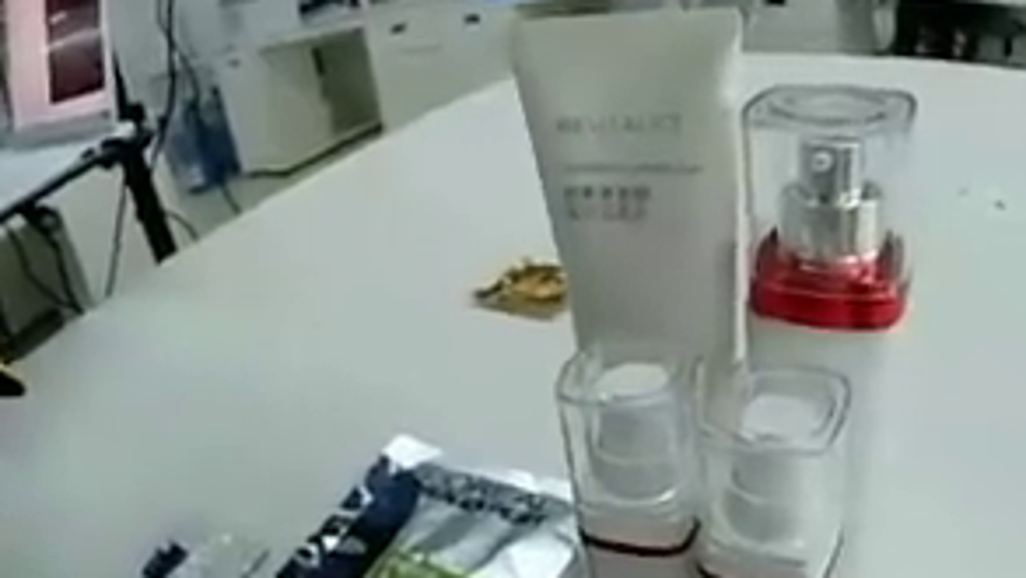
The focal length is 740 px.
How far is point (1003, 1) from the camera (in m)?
1.938
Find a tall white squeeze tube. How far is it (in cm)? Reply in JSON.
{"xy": [628, 89], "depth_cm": 17.0}
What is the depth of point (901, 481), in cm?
28.3
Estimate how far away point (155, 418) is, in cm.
39.9
